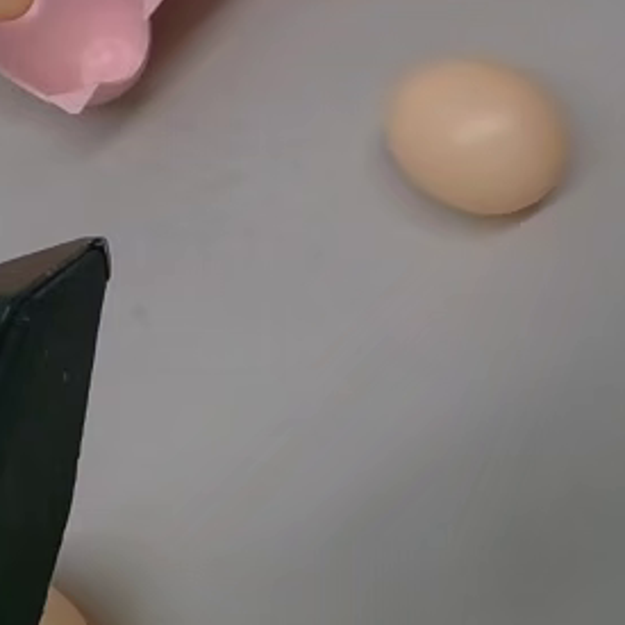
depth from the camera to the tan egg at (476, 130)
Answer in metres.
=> 0.216 m
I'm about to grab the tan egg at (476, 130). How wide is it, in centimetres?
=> 4.4 cm
